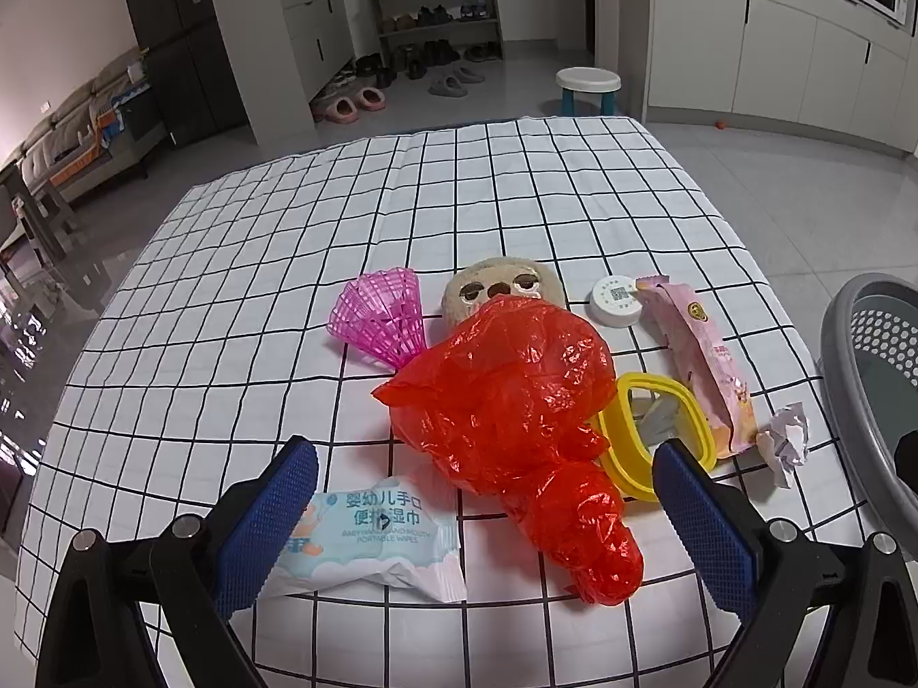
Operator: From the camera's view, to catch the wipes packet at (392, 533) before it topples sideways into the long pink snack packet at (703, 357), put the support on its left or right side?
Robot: right
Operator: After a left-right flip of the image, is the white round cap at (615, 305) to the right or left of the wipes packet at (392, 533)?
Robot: left
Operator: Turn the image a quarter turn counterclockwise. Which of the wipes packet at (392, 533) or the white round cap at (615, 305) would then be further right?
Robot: the wipes packet
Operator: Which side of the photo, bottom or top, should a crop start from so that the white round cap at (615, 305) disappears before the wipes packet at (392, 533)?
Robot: top
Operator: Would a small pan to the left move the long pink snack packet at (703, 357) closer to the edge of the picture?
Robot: yes
